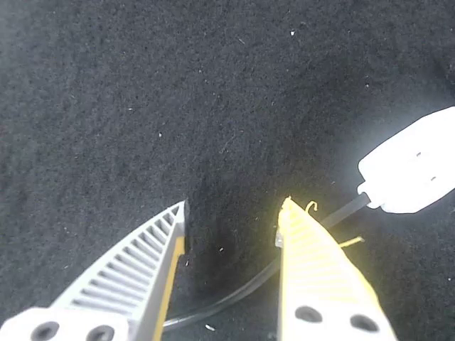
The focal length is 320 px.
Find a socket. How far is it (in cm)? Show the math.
Location: (412, 171)
Opposite edges: (396, 134), (439, 199)
Apparent span = sqrt((439 - 396)**2 + (199 - 134)**2) = 78 px
Physical span ~ 3.4 cm
Depth = focal length * physical span / apparent span = 320 * 3.4 / 78 = 13.9 cm
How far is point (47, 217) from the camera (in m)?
0.138
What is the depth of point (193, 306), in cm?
13.6
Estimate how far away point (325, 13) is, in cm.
17.1
